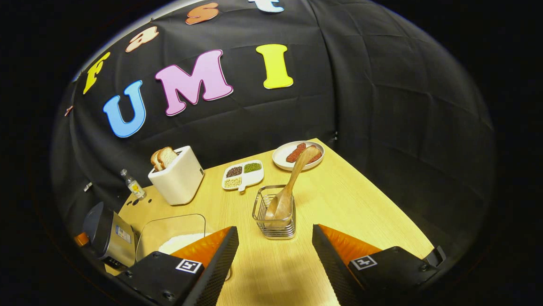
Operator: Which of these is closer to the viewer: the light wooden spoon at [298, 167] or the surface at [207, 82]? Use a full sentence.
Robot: Of the light wooden spoon at [298, 167] and the surface at [207, 82], the one in front from the camera's view is the light wooden spoon at [298, 167].
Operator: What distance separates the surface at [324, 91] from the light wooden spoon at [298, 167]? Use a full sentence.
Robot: The light wooden spoon at [298, 167] lies at a distance from the surface at [324, 91] of about 767mm.
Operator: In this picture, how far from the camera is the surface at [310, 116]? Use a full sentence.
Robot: The camera is separated from the surface at [310, 116] by 842mm.
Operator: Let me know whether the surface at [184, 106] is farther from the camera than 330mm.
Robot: Yes
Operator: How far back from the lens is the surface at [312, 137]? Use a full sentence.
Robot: The distance from the camera to the surface at [312, 137] is 902mm.
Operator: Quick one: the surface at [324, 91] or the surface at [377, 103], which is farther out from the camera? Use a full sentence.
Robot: Comparing how far the surface at [377, 103] and the surface at [324, 91] are from the camera, the farther is the surface at [324, 91].
